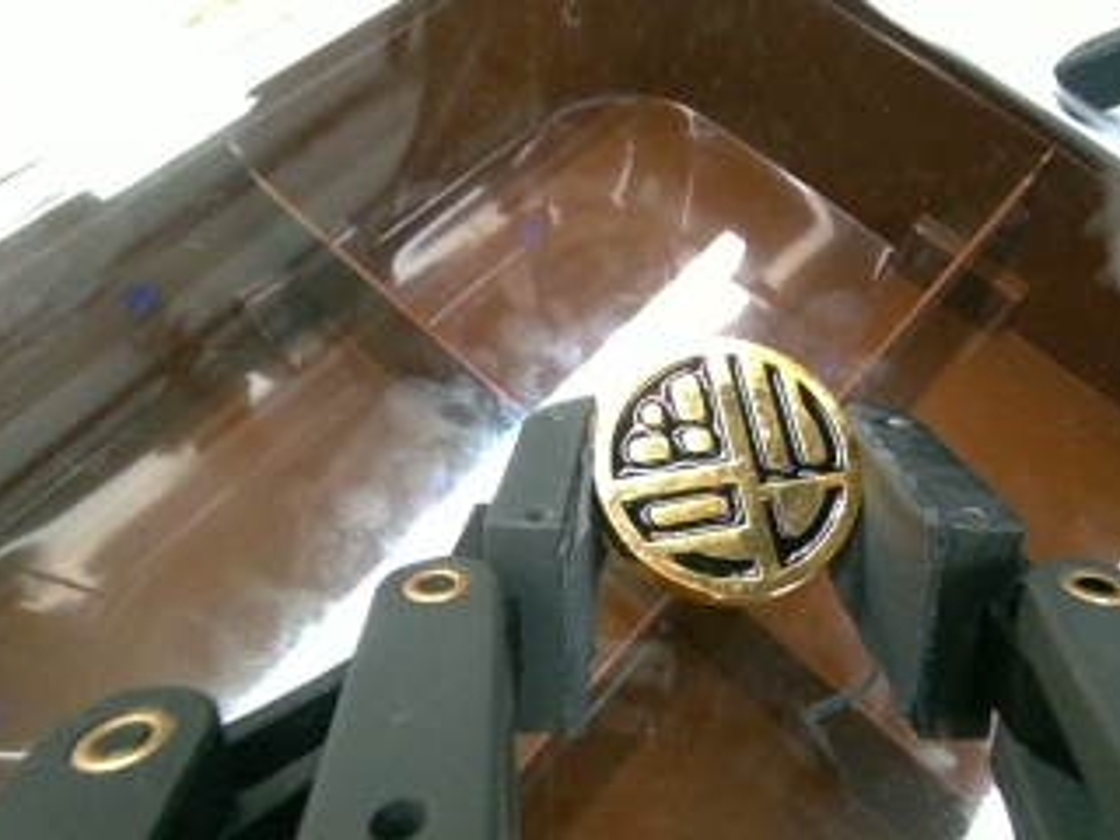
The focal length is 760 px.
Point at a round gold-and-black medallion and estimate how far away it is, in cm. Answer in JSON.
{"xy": [722, 474], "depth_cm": 8.5}
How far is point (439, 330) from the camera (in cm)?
20.1
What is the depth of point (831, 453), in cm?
8.9
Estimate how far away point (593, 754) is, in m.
0.161
